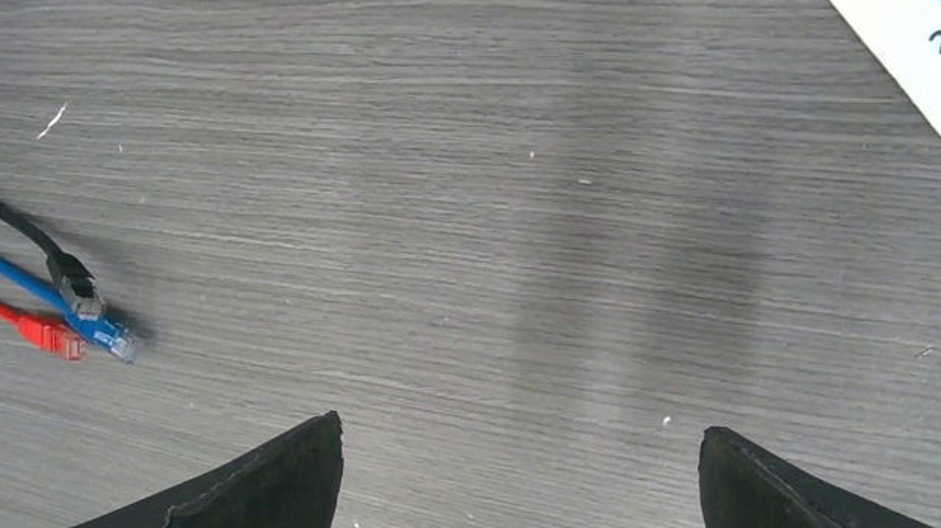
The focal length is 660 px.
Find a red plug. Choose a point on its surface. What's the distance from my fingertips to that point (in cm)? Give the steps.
Where the fingertips would meet: pixel (512, 435), depth ≈ 14.9 cm
Red plug: pixel (44, 329), depth ≈ 31.1 cm
Forward = object depth − fingertip depth = 31.1 − 14.9 = 16.2 cm
Right of the fingertips ≈ -22.9 cm
Down from the fingertips ≈ -3.2 cm
Straight-line distance = √(forward² + right² + down²) = √(16.2² + (-22.9)² + (-3.2)²) = 28.2 cm
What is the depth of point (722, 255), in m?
0.22
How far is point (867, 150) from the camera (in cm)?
20.3
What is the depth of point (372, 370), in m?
0.27
